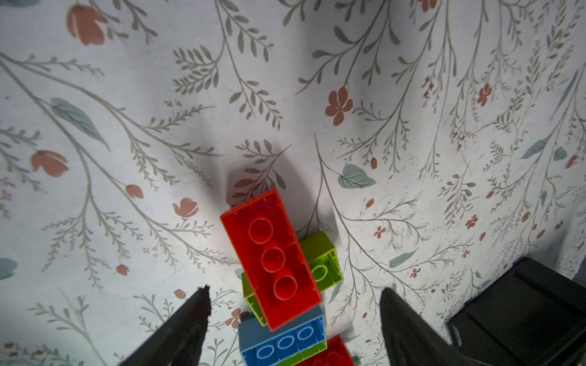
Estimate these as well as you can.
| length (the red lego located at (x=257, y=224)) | 7.0 centimeters |
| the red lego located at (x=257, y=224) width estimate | 3.2 centimeters |
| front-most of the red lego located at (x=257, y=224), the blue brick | the red lego |
